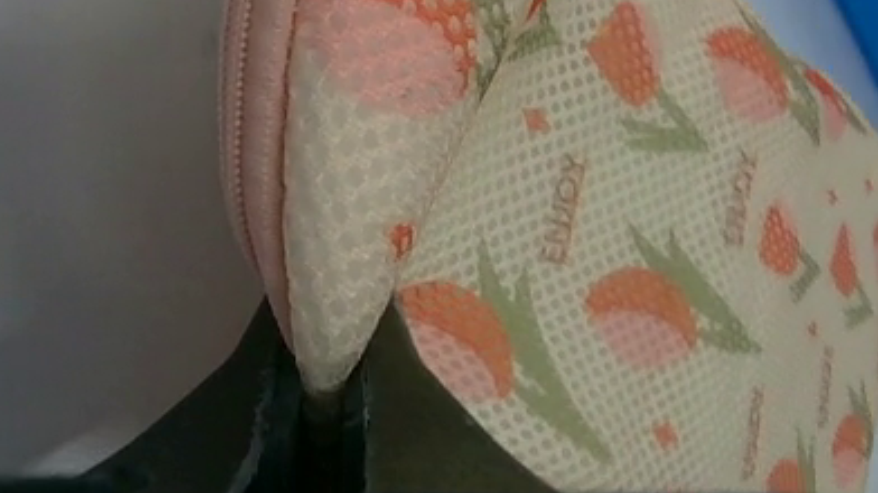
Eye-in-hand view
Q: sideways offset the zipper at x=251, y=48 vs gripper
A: 0.3 inches left.
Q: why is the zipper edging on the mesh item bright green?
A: It isn't green, the zipper edging is pink.
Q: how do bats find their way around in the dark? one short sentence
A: Most bats use echolocation, making calls and listening for the echoes.
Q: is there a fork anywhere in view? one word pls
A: No
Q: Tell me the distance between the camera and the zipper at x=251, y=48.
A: 4.2 inches.
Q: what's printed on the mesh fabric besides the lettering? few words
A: orange and pink tulip-like flowers
